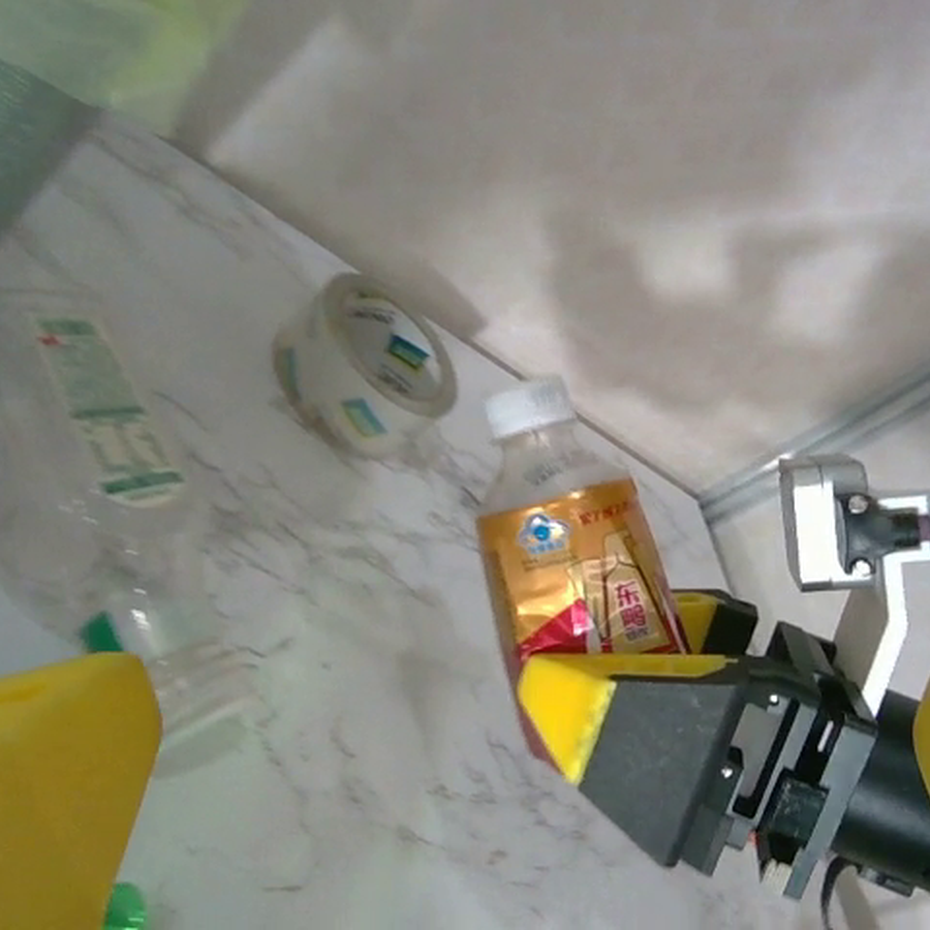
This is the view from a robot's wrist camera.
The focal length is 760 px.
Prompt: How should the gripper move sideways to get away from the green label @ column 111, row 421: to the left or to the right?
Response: Right

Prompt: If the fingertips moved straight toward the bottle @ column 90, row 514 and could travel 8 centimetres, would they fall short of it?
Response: Yes

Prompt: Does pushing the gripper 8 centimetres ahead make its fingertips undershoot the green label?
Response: Yes

